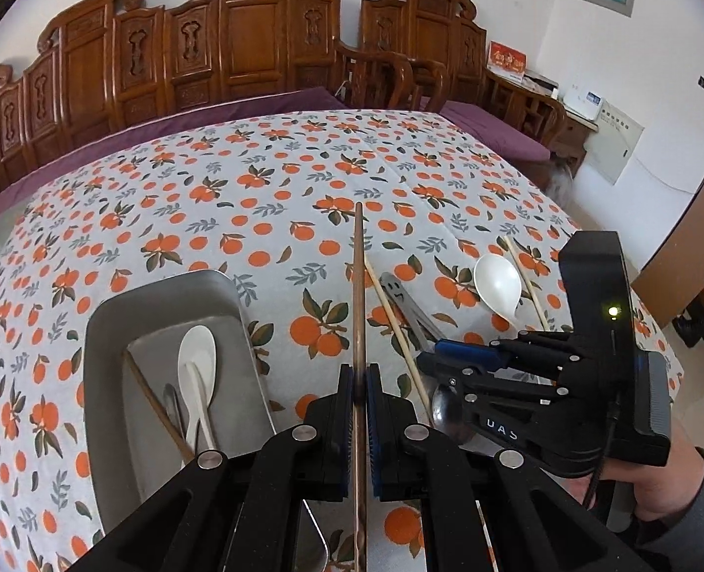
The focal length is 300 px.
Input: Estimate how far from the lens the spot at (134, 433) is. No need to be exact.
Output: 0.16 meters.
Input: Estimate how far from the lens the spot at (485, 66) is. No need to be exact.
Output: 1.20 meters.
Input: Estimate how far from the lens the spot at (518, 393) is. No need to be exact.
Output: 0.14 meters.
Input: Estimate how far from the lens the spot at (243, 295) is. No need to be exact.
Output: 0.26 meters.
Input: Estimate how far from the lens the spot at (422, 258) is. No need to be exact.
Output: 0.31 meters.
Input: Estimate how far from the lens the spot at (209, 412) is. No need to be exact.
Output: 0.18 meters.
